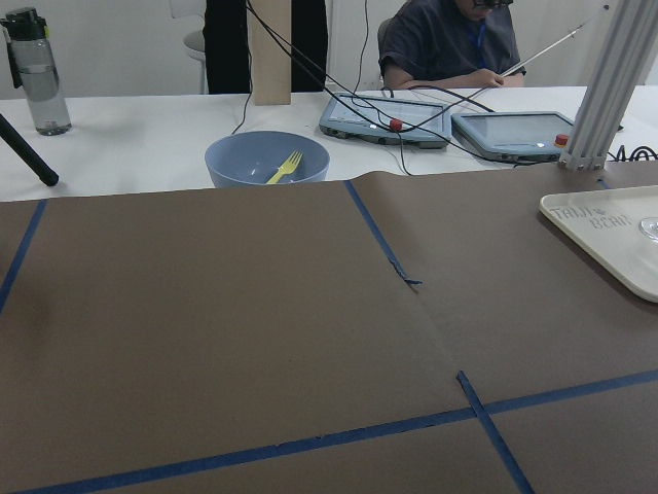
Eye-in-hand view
1. Looking at this photo, is the surface at x=302, y=239 farther from the camera than the surface at x=623, y=392?
a: No b: Yes
b
2. Looking at this photo, is the surface at x=349, y=409 farther from the camera than the surface at x=489, y=337?
a: Yes b: No
b
3. Looking at this photo, is the surface at x=441, y=351 farther from the camera than the surface at x=642, y=132?
a: Yes b: No
b
4. Find the real distance, not the image one, between the surface at x=302, y=239 and the surface at x=251, y=395.
a: 12.1cm b: 22.5cm
b
